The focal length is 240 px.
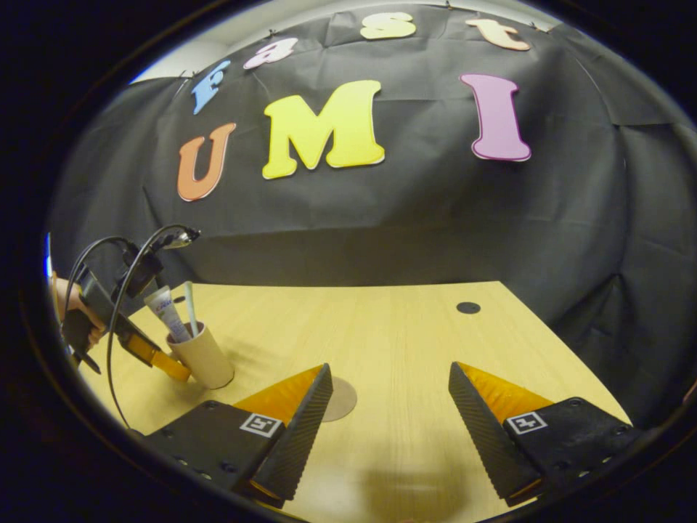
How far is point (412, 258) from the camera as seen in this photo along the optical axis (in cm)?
57.5

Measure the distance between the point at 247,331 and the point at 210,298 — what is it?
1.004ft

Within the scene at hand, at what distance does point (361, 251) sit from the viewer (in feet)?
1.974

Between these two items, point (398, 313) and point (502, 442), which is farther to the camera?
point (398, 313)

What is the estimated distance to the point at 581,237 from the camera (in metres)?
0.418

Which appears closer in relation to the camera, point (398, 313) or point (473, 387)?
point (473, 387)

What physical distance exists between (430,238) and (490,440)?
53.2 centimetres

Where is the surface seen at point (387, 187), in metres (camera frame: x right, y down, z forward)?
(0.085, -0.200, 0.533)

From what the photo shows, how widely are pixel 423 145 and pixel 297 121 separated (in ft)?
1.162

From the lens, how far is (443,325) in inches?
15.43

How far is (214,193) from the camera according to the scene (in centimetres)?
68.4

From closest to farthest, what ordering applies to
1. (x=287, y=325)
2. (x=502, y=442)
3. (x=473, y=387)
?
(x=502, y=442), (x=473, y=387), (x=287, y=325)

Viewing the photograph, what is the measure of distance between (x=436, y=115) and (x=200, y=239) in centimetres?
84.0

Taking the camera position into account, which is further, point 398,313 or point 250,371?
point 398,313

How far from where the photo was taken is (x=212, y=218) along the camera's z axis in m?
0.704

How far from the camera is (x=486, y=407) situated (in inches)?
2.83

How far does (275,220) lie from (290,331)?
36.0cm

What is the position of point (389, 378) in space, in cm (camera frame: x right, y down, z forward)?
(5.1, 17.5, 28.1)

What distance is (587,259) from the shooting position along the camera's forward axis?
425 mm

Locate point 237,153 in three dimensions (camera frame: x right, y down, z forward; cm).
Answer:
(-36.8, -39.3, 63.2)

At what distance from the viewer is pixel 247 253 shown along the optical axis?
2.283 ft

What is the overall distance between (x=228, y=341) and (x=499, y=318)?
53.1 centimetres

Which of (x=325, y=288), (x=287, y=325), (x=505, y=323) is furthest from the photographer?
(x=325, y=288)
